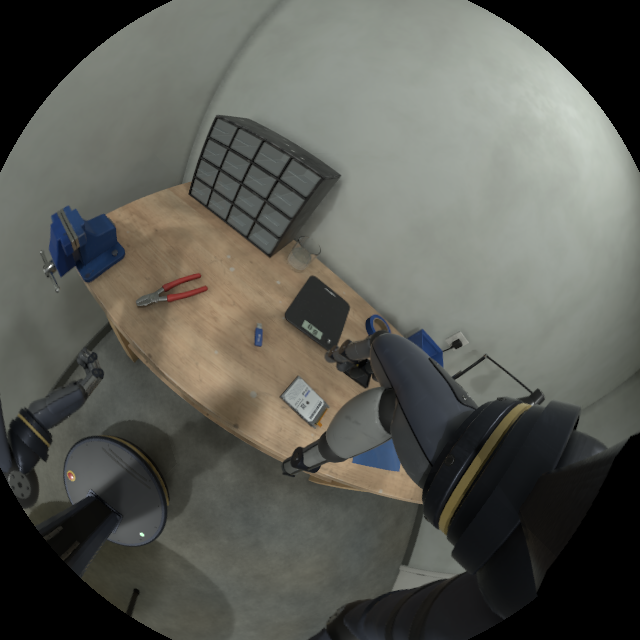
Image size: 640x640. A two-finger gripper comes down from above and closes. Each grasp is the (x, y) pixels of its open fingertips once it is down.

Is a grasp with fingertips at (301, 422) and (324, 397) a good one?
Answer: Yes

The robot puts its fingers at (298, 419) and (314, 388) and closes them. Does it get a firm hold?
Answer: Yes

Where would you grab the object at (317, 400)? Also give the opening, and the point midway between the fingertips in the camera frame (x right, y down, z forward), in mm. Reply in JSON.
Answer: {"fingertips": [[296, 418], [317, 390]], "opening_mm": 90, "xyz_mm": [-28, 191, 456]}

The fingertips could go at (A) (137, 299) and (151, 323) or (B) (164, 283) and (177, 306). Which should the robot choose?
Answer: B

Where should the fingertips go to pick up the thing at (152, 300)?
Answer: [[171, 277], [184, 306]]

